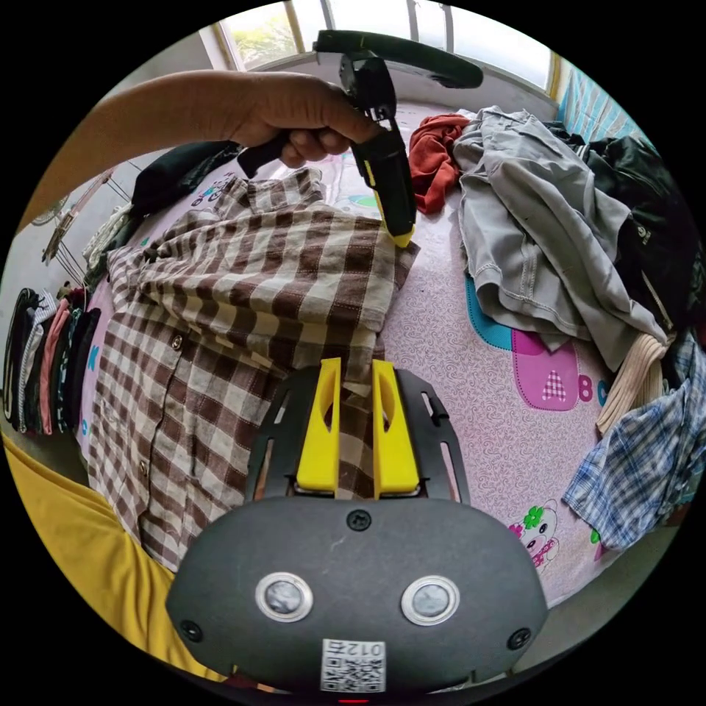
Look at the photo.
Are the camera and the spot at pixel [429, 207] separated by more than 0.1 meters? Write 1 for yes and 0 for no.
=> 1
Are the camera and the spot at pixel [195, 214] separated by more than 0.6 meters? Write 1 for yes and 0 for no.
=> 0
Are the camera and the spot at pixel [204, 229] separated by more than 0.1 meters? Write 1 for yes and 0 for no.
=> 1
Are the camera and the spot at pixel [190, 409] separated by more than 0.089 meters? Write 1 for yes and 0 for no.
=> 1
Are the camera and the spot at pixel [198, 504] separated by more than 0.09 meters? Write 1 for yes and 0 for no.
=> 1
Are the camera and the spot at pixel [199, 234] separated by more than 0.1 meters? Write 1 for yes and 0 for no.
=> 1
